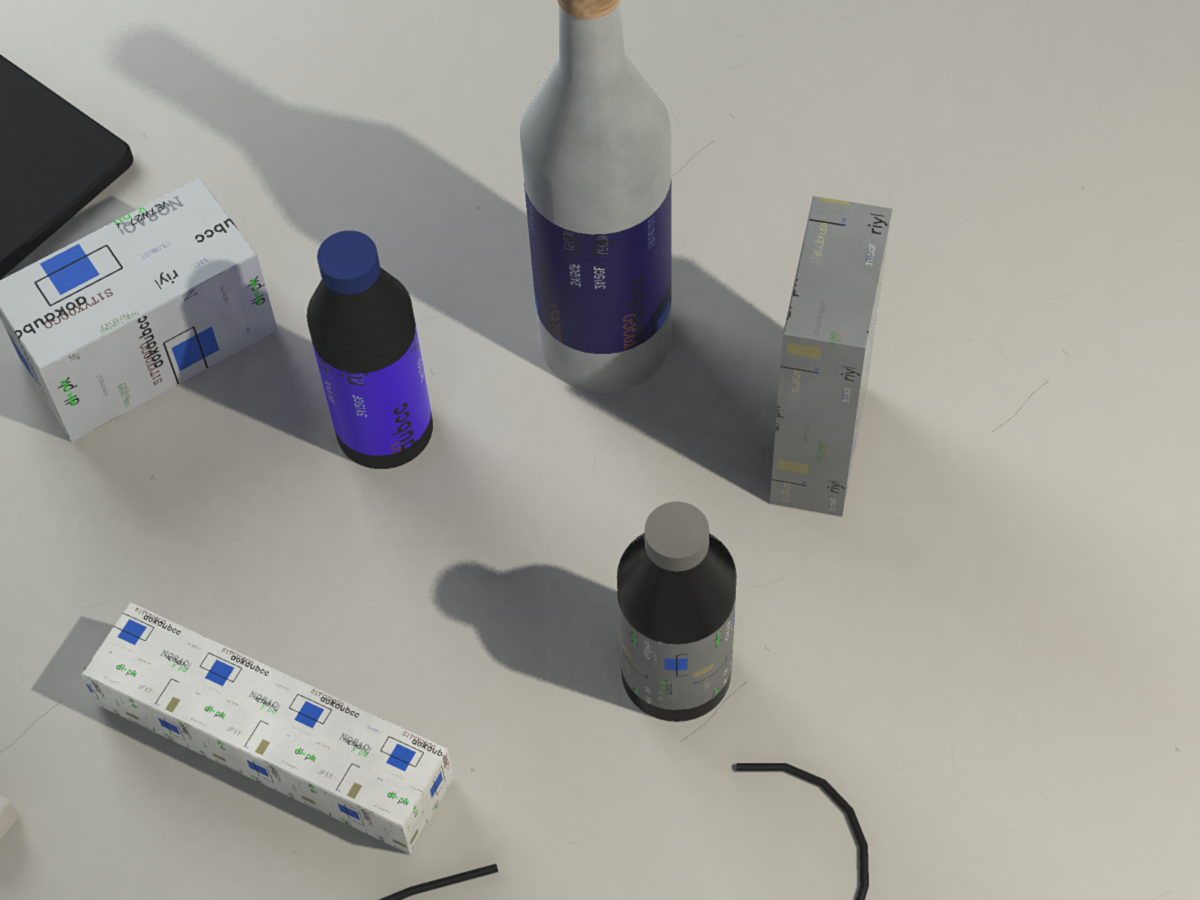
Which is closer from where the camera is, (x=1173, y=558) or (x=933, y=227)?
(x=1173, y=558)

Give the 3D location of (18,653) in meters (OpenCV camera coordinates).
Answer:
(-0.309, 0.108, 1.158)

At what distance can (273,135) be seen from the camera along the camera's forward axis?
4.378 feet

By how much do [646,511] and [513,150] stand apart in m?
0.264

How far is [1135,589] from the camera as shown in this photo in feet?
3.803

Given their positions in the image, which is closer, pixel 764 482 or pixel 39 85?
pixel 764 482

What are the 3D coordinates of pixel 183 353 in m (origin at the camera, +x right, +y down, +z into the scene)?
(-0.234, -0.054, 1.224)

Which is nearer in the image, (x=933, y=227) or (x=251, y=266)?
(x=251, y=266)

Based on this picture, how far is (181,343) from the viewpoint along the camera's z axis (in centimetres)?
121.6

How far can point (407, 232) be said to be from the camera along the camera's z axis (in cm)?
129.4

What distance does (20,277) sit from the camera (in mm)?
1192

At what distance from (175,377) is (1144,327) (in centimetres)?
55.2

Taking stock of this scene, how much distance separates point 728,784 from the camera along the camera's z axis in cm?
110.9

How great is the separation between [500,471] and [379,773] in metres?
0.205

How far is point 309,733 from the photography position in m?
1.088

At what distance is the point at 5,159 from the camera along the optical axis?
131.5cm

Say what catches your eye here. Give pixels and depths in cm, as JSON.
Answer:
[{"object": "box", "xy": [828, 353], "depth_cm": 105.5}]

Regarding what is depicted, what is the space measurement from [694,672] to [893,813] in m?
0.126
